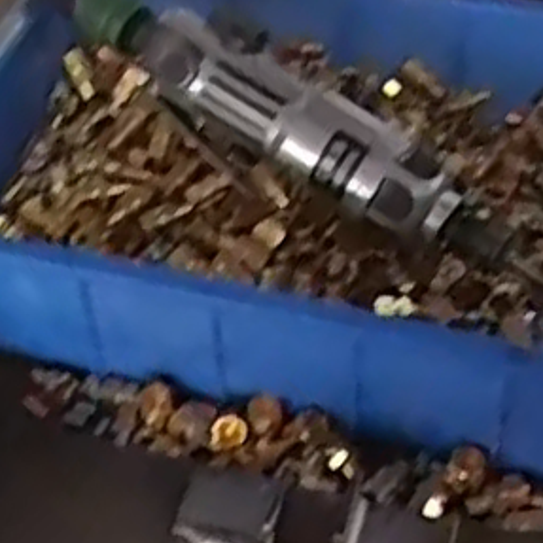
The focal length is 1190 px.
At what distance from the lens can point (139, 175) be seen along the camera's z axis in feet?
1.797

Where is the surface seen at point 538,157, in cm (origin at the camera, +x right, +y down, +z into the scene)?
(11.8, -5.0, 53.9)

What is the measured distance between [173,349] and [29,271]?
65 millimetres

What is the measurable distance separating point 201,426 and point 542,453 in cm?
13.3

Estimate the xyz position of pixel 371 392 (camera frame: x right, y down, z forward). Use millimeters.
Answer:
(37, 45, 447)

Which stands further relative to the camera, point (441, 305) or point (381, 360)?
point (441, 305)

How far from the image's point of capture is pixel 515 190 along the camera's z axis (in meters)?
0.528

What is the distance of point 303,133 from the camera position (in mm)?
506

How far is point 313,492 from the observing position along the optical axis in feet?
1.489

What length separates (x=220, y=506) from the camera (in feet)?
1.473

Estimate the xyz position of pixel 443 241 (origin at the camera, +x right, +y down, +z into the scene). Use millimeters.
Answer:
(71, -12, 496)

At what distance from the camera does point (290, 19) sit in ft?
1.913

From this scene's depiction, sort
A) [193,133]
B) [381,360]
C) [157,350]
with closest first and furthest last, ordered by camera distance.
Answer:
[381,360] → [157,350] → [193,133]

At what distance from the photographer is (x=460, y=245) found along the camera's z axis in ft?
1.596

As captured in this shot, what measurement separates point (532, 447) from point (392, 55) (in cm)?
21.3

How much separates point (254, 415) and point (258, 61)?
148 millimetres

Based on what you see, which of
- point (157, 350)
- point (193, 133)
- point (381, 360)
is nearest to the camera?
point (381, 360)

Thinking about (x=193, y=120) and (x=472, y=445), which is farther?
(x=193, y=120)

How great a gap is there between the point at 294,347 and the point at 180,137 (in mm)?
136

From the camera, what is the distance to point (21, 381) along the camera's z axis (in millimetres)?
507

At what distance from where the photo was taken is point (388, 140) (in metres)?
0.485

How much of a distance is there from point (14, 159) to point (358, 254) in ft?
0.543
